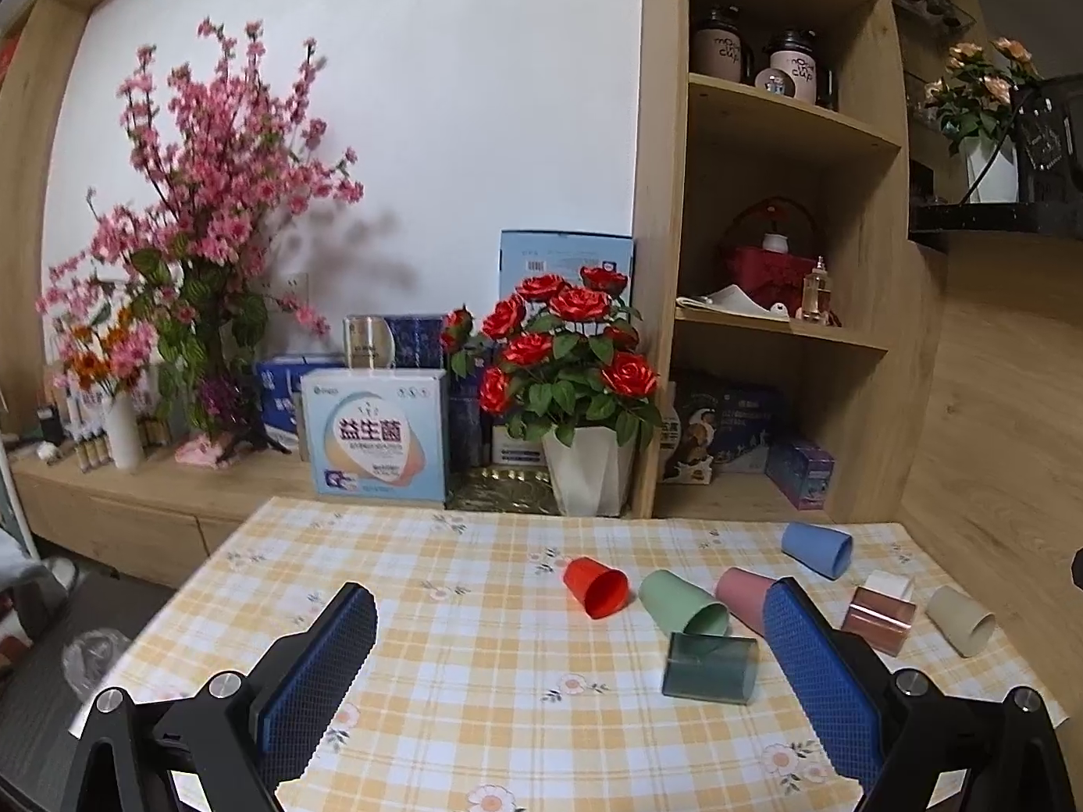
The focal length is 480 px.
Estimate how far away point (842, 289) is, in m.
0.83
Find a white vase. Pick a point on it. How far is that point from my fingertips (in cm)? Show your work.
Where the fingertips would meet: pixel (566, 571), depth ≈ 13.1 cm
White vase: pixel (589, 474), depth ≈ 78.8 cm
Forward = object depth - fingertip depth = 78.8 - 13.1 = 65.7 cm
Right of the fingertips ≈ 3.7 cm
Down from the fingertips ≈ 1.2 cm
Distance = √(forward² + right² + down²) = √(65.7² + 3.7² + 1.2²) = 65.8 cm
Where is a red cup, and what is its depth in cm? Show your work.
Location: (598, 587)
Edge pixels: (578, 557), (618, 610)
Span in pixels = √((618 - 578)² + (610 - 557)²) = 66 px
Real span ≈ 8.4 cm
Distance = focal length × real span / span in pixels = 480 × 8.4 / 66 = 61.1 cm
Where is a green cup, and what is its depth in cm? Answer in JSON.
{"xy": [676, 604], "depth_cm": 50.6}
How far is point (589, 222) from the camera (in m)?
0.98
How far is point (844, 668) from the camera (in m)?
0.07
